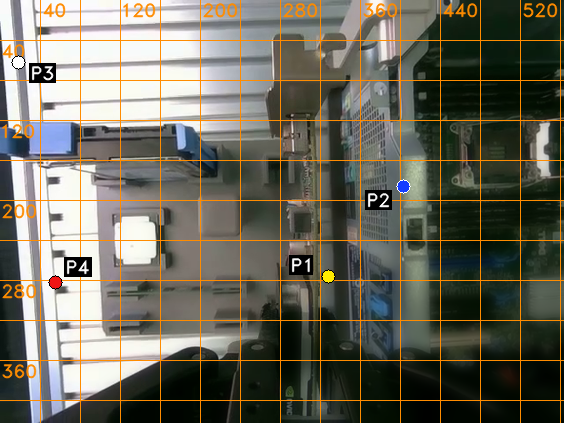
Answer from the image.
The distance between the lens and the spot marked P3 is 14.5 in.
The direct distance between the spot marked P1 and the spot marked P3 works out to 16.1 in.
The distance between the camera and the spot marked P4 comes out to 15.0 in.
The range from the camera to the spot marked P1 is 15.2 in.
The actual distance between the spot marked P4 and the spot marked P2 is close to 14.8 in.
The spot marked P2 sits 8.5 in from the camera.
